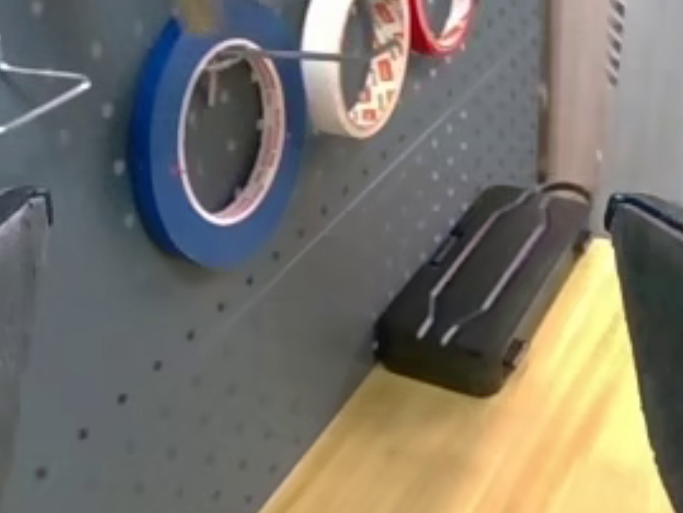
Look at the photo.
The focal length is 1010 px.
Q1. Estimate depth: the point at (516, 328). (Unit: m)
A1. ~0.619 m

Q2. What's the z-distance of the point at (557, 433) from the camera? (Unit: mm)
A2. ~588 mm

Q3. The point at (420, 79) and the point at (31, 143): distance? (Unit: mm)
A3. ~316 mm

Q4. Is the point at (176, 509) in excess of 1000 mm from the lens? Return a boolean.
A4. False

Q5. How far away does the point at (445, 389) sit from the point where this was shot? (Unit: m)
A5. ~0.622 m

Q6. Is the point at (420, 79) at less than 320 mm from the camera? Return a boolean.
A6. False

